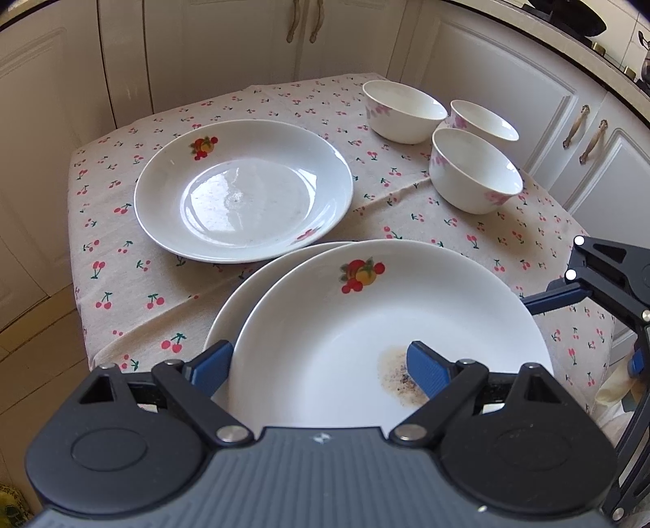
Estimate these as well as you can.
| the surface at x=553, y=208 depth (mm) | 343 |
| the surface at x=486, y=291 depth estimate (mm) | 170 |
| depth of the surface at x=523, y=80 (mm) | 539 |
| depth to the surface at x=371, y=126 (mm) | 350 |
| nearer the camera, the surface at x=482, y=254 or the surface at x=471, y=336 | surface at x=471, y=336 |
